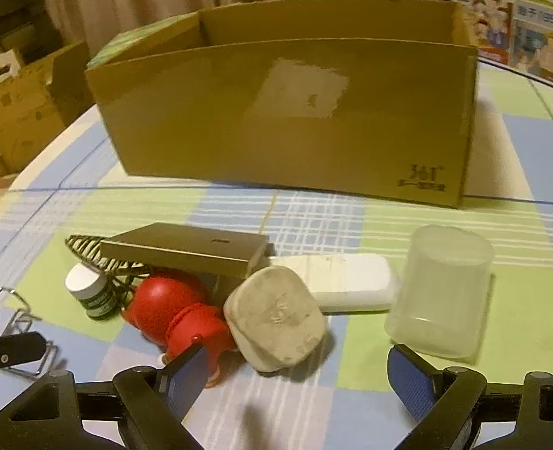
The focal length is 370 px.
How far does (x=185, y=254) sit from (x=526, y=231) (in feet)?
0.787

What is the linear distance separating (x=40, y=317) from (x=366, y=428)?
0.826 ft

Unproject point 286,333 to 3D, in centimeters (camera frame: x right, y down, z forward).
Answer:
(0.5, 5.4, 18.4)

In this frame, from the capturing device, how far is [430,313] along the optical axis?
193mm

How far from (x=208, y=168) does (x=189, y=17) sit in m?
0.242

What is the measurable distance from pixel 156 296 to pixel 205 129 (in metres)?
0.163

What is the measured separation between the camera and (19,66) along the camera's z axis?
1.245 metres

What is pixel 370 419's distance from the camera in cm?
16.6

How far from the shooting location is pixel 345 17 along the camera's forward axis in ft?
1.280

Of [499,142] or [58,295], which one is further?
[499,142]

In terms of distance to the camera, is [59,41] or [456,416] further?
[59,41]

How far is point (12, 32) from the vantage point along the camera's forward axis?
4.409ft

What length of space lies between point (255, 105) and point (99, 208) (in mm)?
197

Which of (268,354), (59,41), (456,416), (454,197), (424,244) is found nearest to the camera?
(456,416)

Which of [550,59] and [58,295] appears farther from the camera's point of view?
[550,59]

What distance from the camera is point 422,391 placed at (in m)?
0.093

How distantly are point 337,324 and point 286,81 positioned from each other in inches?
6.53

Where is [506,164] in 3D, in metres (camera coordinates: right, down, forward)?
(0.215, -0.062, 0.310)

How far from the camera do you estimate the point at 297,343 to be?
0.184 meters

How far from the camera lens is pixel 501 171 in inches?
11.88

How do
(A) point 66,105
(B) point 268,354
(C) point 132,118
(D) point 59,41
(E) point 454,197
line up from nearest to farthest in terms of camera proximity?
1. (B) point 268,354
2. (E) point 454,197
3. (C) point 132,118
4. (A) point 66,105
5. (D) point 59,41

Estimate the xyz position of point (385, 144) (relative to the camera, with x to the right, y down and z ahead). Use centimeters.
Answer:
(7.7, -5.8, 26.1)

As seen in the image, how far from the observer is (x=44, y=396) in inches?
2.76
